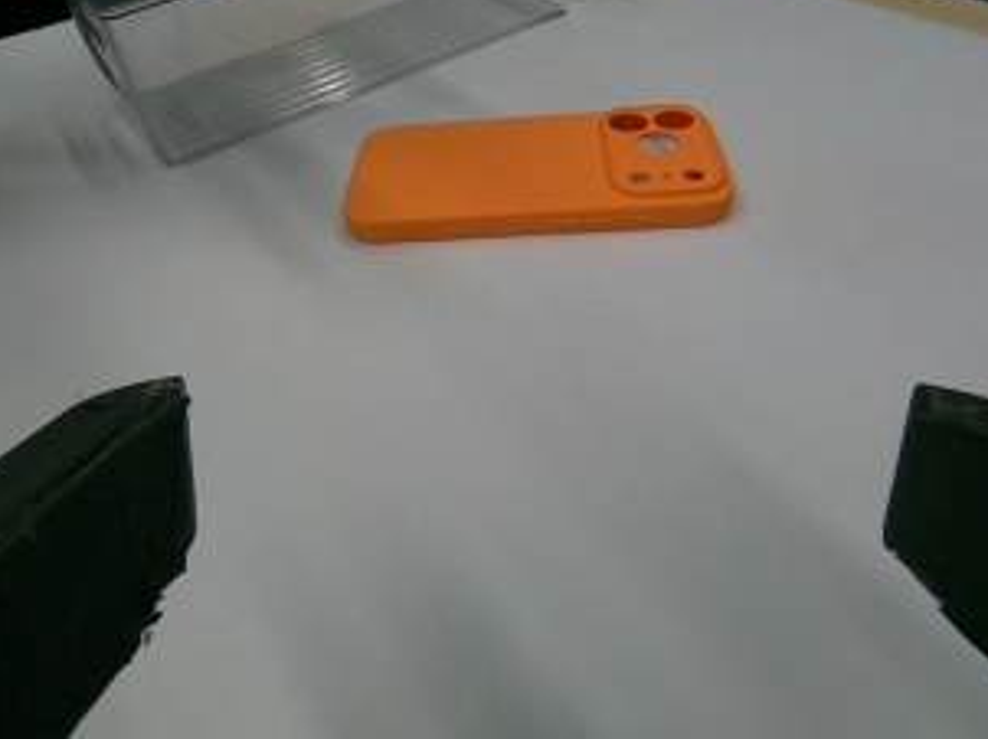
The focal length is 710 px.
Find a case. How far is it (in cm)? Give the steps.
Position in the image: (538, 171)
Edges: (349, 183), (728, 163)
Span in pixels = sqrt((728 - 349)**2 + (183 - 163)**2) = 380 px
True span ~ 15.2 cm
Depth = focal length * true span / span in pixels = 710 * 15.2 / 380 = 28.4 cm
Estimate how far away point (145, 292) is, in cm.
27.9
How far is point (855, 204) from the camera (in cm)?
27.0
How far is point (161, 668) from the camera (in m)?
0.17
